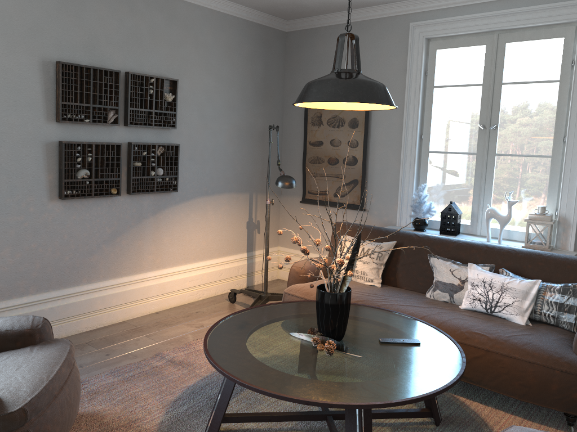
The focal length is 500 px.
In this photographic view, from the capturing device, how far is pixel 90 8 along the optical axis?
3.61 m

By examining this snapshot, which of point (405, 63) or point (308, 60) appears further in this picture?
point (308, 60)

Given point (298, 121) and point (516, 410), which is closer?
point (516, 410)

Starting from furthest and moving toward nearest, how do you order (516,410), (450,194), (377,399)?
(450,194), (516,410), (377,399)

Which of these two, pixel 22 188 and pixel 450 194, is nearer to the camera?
pixel 22 188

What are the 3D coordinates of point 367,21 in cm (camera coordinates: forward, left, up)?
(463, -73, 178)

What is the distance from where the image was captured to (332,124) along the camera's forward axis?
16.1 ft

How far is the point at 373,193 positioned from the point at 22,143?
2948 mm

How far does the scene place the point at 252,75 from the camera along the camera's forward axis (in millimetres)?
4940

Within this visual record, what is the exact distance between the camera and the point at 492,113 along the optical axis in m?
4.02

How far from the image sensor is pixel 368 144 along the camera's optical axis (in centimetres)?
472

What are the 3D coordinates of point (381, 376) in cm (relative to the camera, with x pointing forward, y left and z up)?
(217, -40, -71)

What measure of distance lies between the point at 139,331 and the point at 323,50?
3.14m

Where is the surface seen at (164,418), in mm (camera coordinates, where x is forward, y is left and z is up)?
(2643, 657, -1092)

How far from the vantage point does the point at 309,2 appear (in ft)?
14.6

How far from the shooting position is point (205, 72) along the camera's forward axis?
449 centimetres

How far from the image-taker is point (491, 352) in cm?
281

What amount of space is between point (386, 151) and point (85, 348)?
2.99 m

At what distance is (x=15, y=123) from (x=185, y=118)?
1411mm

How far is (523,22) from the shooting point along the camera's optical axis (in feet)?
12.4

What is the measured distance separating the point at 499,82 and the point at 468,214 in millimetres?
1087

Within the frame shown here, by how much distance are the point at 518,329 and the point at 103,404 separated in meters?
2.41

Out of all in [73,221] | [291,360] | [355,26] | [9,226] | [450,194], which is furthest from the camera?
[355,26]
